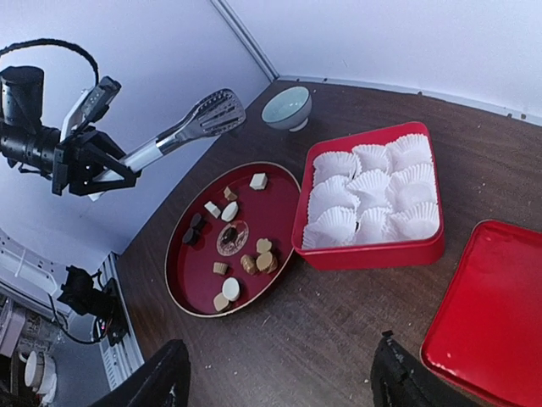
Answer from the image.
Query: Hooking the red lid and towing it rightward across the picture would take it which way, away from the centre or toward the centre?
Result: Away from the centre
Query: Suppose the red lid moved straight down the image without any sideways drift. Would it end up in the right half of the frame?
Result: Yes
